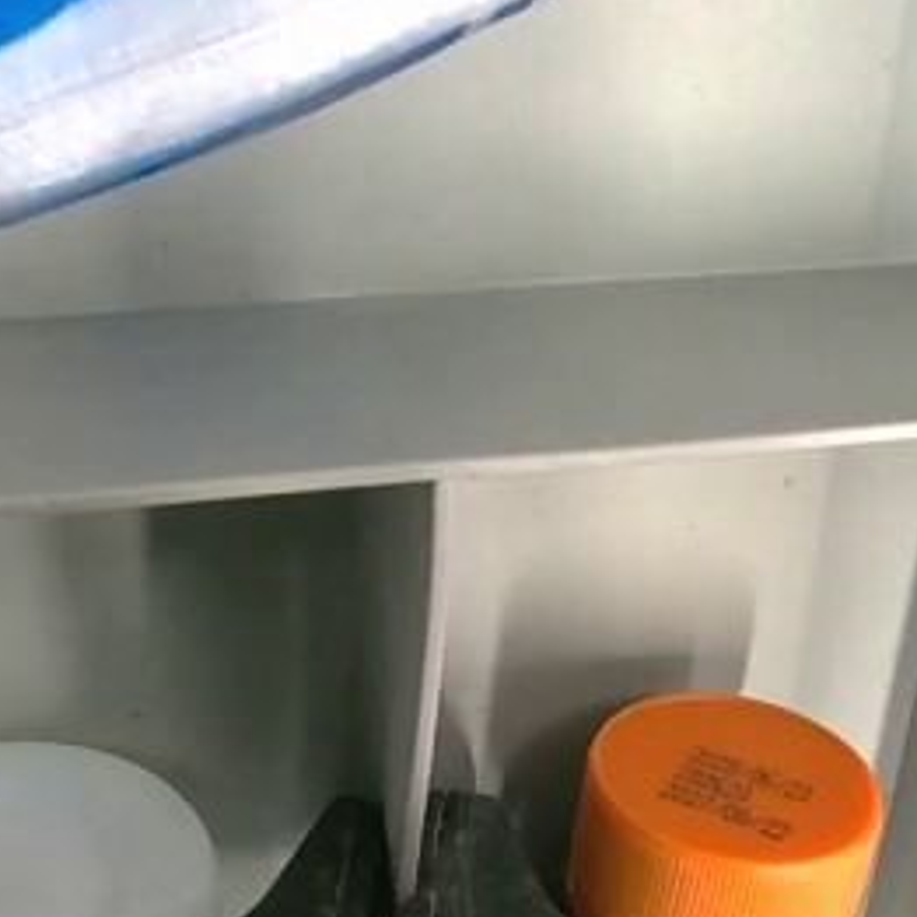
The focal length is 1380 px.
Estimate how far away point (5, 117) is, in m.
0.081
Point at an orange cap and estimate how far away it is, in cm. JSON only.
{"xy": [729, 817], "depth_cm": 13.3}
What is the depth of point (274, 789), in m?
0.154
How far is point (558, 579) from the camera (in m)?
0.148
